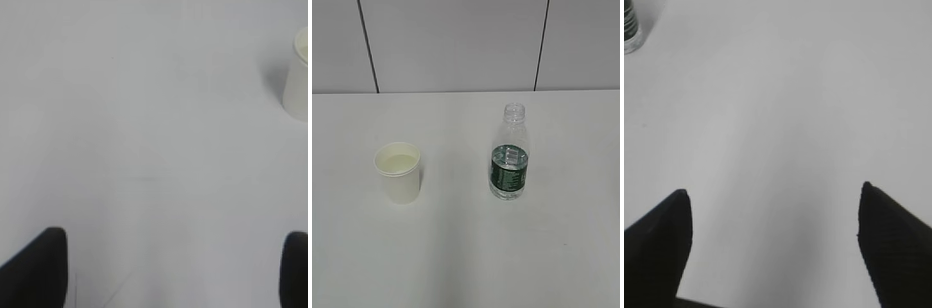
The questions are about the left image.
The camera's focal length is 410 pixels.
Can you tell how far the point at (111, 9) is from the camera?
A: 40.9 centimeters
B: 57.5 centimeters
Answer:
B
Quick sanity check: the point at (123, 301) more than 20 centimeters out from the camera?
A: Yes
B: No
Answer:
A
Can you measure the point at (111, 9) to the point at (18, 109)?
A: 21.3 centimeters
B: 13.7 centimeters
C: 8.8 centimeters
D: 5.7 centimeters
Answer:
A
Check whether the distance from the camera to the point at (21, 164) exceeds 70 centimeters.
A: No
B: Yes
Answer:
A
distance the point at (123, 301) and the point at (21, 164)
A: 8.2 centimeters
B: 4.0 centimeters
C: 2.0 centimeters
D: 16.9 centimeters
Answer:
D
which is deeper the point at (18, 109) or the point at (264, 246)
A: the point at (264, 246)
B: the point at (18, 109)
Answer:
B
Is the distance from the camera to the point at (272, 279) greater than the distance to the point at (21, 152)?
A: Yes
B: No
Answer:
B
how far away is the point at (272, 279) from the point at (264, 246)
A: 2.9 centimeters
B: 1.9 centimeters
C: 4.7 centimeters
Answer:
A
